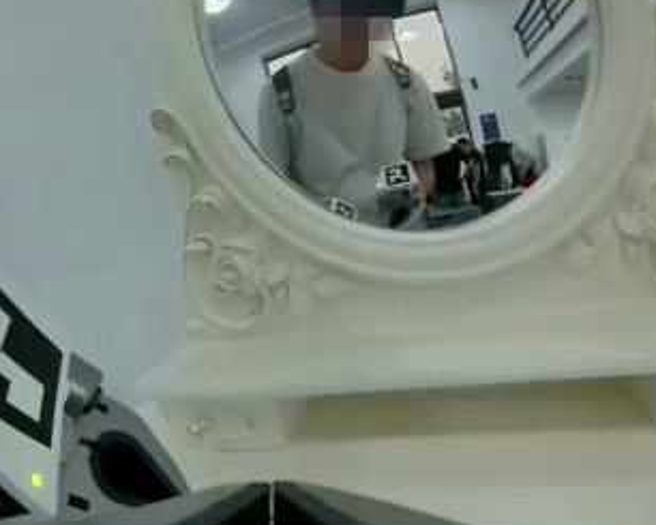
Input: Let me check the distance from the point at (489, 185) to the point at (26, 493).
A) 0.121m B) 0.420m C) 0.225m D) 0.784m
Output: B)
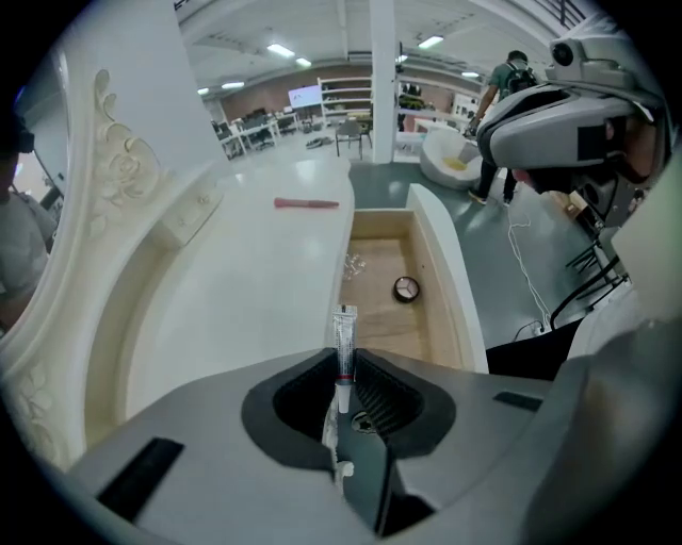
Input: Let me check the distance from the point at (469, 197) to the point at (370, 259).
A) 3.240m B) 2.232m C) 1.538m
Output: B)
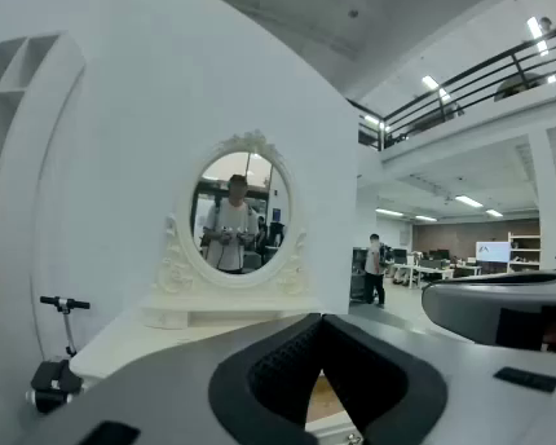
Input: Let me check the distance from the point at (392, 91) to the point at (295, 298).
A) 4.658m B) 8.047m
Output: A)
